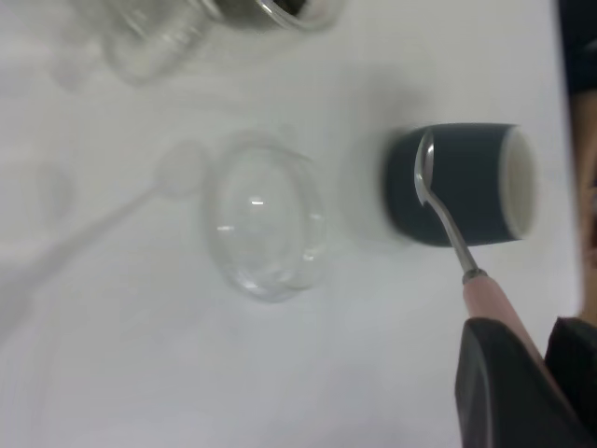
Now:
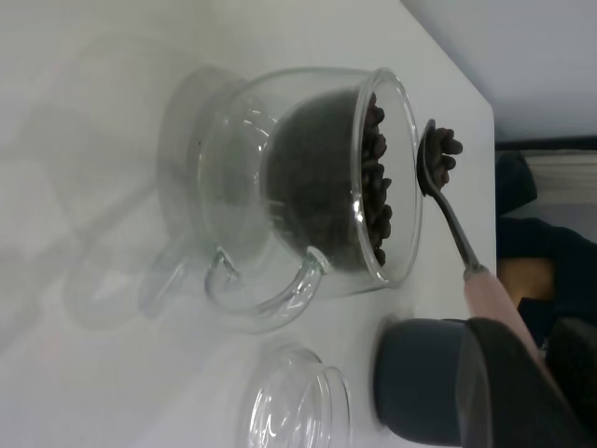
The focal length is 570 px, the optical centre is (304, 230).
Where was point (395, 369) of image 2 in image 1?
[406, 172]
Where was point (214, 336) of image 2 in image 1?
[165, 123]
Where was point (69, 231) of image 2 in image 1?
out of view
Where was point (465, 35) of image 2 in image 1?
out of view
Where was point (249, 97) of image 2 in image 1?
out of view
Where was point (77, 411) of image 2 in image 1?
[10, 172]
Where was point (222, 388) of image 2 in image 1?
[185, 174]
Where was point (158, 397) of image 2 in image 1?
[105, 172]
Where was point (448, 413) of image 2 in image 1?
[457, 206]
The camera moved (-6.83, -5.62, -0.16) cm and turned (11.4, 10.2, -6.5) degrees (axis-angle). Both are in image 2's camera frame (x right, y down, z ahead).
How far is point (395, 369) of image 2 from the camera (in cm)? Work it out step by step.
Same point in image 1: (406, 172)
Lens distortion: small
With the camera's turn undone = (406, 172) rotated by (-11.4, -10.2, 6.5) degrees = (303, 292)
Disparity in x = 303 - 395 = -92 px
Pixels from centre = 303 - 304 = -1 px
Depth = (focal length · move right - pixels from centre · move ahead) / disparity = (570 · (-6.83) - (-1) · (-0.16)) / (-92) = (-3893.1 - 0.16) / (-92) = -3893.26 / (-92) = 42.3 cm
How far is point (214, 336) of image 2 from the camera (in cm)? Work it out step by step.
Same point in image 1: (165, 123)
Lens distortion: small
With the camera's turn undone = (165, 123) rotated by (-11.4, -10.2, 6.5) degrees = (63, 213)
Disparity in x = 63 - 214 = -151 px
Pixels from centre = 63 - 304 = -241 px
Depth = (focal length · move right - pixels from centre · move ahead) / disparity = (570 · (-6.83) - (-241) · (-0.16)) / (-151) = (-3893.1 - 38.56) / (-151) = -3931.66 / (-151) = 26.0 cm
